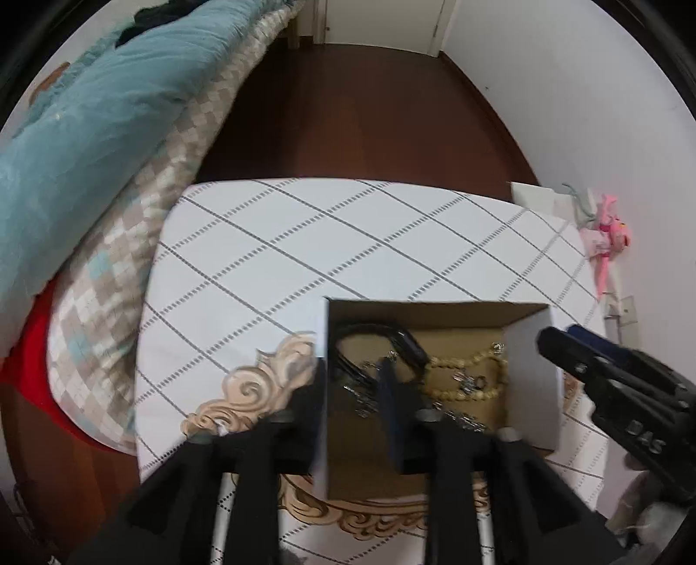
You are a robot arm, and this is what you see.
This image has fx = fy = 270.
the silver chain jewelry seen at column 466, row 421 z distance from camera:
7.8 inches.
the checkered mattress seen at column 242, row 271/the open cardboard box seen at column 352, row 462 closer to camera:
The open cardboard box.
